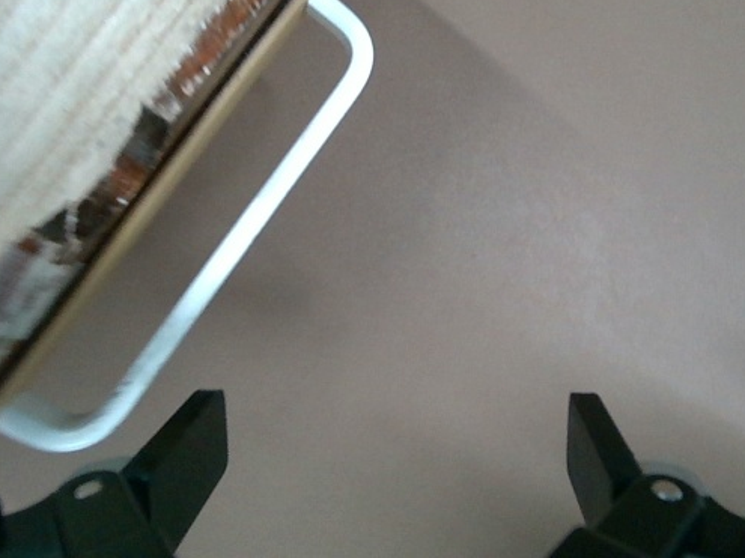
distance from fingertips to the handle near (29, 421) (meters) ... 0.11
